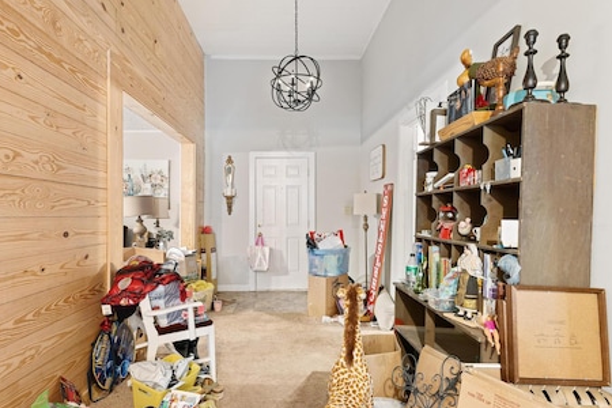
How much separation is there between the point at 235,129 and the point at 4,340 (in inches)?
174

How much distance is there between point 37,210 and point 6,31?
0.77m

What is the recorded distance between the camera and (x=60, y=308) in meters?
1.85

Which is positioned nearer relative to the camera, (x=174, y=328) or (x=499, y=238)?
(x=499, y=238)

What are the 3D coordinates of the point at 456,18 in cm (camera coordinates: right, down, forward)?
(101, -126, 265)

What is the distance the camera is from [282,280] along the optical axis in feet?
18.1

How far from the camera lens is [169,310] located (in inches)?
90.6

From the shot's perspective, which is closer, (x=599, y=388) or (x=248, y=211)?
(x=599, y=388)

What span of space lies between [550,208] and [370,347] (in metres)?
1.29

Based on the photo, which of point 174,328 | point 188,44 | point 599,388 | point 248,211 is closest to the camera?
point 599,388

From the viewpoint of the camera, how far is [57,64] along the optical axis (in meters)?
1.86

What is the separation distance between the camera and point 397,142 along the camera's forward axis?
3.84 meters

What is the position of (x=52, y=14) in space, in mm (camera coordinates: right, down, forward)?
(-1273, -945, 1808)

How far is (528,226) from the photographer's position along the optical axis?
4.78 ft

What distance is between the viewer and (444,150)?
2383mm

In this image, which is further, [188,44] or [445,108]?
[188,44]

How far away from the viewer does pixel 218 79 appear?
5521 millimetres

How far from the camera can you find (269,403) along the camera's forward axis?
2.17 metres

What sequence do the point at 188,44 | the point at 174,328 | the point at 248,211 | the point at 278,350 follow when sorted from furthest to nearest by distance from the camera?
the point at 248,211
the point at 188,44
the point at 278,350
the point at 174,328

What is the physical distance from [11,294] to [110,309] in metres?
0.75

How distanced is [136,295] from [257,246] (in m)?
3.10

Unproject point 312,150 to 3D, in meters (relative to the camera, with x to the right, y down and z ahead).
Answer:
(0.07, -0.80, 5.63)

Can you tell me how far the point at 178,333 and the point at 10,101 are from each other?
160cm
